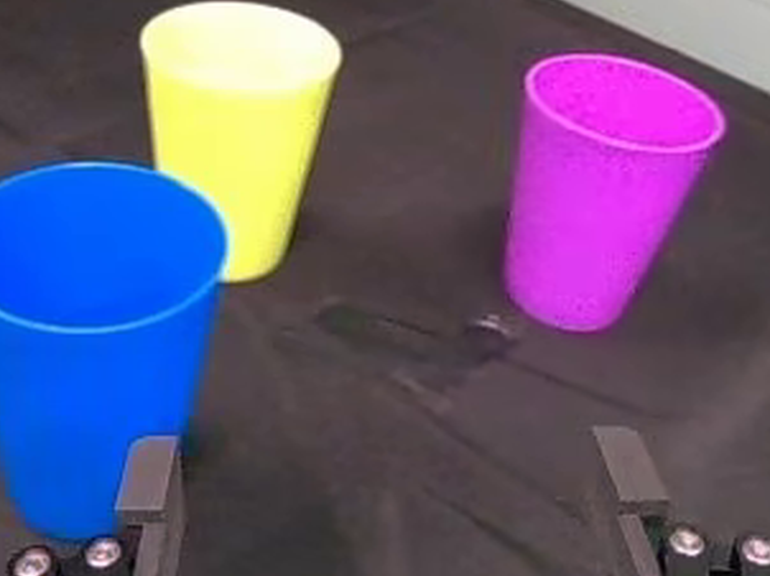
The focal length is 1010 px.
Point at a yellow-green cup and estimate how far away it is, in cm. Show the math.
Pixel: (235, 141)
Edge pixels: (152, 115), (309, 160)
Apparent span = √((309 - 152)² + (160 - 115)²) = 163 px
Physical span ≈ 5.2 cm
Distance from the camera = focal length · physical span / apparent span = 1010 · 5.2 / 163 = 32.2 cm
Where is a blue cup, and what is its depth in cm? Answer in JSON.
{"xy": [82, 263], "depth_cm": 27.0}
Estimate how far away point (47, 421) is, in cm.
22.5
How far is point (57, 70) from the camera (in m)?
0.463
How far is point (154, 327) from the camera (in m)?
0.212
